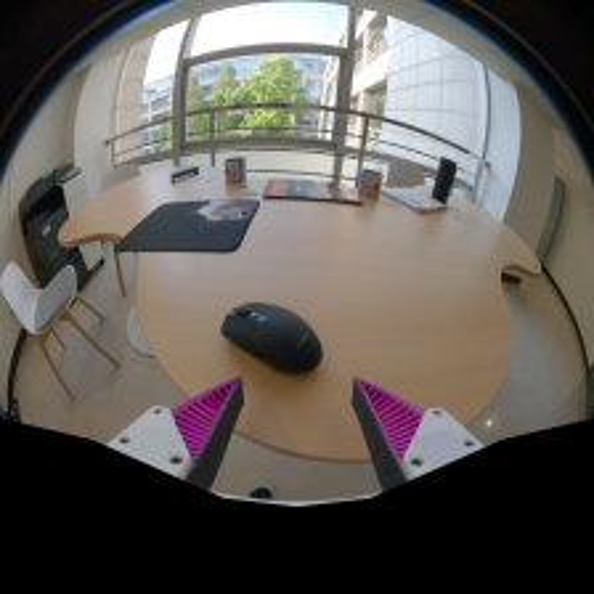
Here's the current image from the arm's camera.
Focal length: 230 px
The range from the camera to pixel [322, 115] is 1506 millimeters.
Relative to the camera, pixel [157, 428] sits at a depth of 78 millimeters.
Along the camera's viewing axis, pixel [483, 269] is 420 millimeters out.
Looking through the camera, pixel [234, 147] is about 1686 millimeters away.
